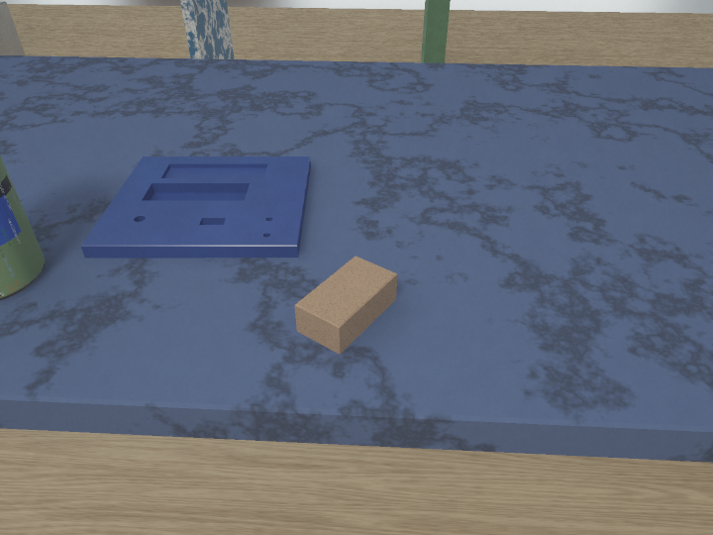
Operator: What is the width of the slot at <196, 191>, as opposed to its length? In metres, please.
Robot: 0.029
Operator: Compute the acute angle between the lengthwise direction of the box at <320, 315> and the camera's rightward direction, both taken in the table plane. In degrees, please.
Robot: 54
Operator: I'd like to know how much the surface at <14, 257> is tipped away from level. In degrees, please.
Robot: 90
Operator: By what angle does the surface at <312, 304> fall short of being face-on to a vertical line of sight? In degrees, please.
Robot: 0
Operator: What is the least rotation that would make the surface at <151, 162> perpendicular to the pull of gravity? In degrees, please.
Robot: 0
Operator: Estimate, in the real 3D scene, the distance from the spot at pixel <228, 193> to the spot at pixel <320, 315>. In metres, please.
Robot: 0.200
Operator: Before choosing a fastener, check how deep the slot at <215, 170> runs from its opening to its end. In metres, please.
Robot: 0.004
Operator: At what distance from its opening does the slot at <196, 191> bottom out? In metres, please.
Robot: 0.009
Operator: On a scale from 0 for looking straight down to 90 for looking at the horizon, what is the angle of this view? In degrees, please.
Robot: 53
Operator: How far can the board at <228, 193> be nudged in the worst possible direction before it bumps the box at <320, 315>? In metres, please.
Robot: 0.050
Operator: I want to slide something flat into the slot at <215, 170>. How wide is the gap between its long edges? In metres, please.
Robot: 0.027
